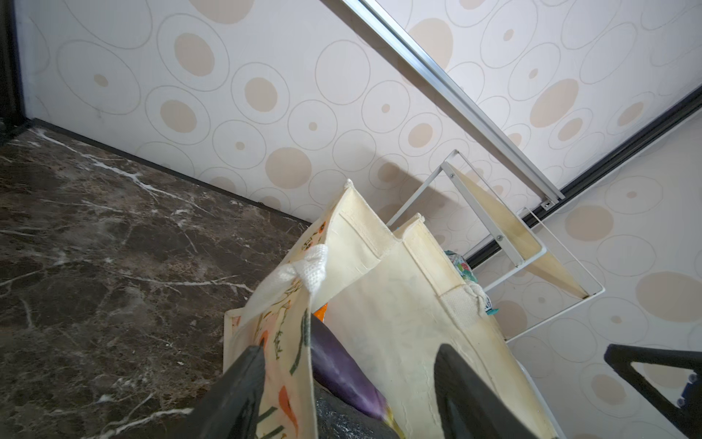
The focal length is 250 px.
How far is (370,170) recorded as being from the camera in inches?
24.37

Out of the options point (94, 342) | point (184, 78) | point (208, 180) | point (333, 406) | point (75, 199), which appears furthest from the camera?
point (208, 180)

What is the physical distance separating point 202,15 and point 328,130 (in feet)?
0.866

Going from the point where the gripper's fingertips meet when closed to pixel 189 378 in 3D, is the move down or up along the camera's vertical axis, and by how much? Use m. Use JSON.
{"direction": "down", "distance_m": 0.135}

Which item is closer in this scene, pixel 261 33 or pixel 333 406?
pixel 333 406

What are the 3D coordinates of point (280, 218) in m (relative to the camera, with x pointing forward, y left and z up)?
(0.589, 0.161, 0.002)

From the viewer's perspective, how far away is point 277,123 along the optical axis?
50.2 cm

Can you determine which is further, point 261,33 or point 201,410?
point 261,33

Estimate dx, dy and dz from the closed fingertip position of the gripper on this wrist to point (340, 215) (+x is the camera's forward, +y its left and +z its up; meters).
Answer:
(0.117, 0.006, 0.054)

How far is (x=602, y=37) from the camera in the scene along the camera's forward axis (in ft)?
1.591

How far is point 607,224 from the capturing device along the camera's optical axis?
2.222 feet

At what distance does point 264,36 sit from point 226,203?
0.301 meters

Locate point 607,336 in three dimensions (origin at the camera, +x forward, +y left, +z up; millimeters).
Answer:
(618, -657, -274)

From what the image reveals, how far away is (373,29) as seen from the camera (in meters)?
0.391

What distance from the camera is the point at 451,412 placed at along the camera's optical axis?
0.081 metres

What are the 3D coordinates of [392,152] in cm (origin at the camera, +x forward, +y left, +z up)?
(59.6, -10.9, 15.2)

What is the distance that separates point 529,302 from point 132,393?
959mm

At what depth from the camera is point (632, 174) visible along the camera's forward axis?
66.6 cm

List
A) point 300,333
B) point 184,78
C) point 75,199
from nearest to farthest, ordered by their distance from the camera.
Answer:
point 300,333, point 75,199, point 184,78

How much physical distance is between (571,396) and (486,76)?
77.8 centimetres

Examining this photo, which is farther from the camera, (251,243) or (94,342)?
(251,243)

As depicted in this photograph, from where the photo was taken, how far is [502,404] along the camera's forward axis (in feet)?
0.224

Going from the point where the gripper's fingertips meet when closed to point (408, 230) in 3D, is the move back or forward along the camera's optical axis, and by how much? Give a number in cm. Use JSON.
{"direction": "forward", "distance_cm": 16.0}

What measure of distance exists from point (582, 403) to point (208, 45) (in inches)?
43.39

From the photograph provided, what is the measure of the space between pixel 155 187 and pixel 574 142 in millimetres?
987

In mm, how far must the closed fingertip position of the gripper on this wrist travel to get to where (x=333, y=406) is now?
193

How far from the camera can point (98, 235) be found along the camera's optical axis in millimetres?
347
